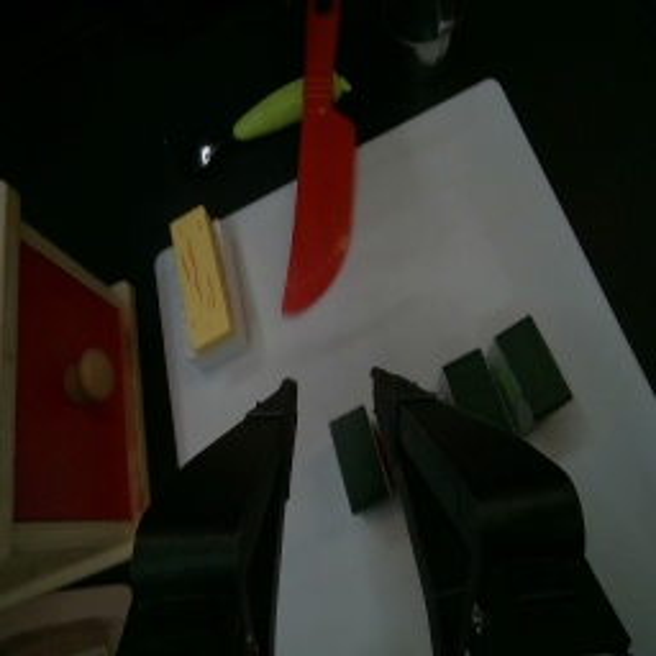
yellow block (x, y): (201, 280)
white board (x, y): (488, 234)
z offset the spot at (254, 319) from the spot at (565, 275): 3.9 cm.
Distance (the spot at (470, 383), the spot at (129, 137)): 35.3 cm.
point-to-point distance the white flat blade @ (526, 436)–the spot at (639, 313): No white flat blade in this image.
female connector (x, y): No female connector in this image.
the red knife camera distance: 30.9 cm.
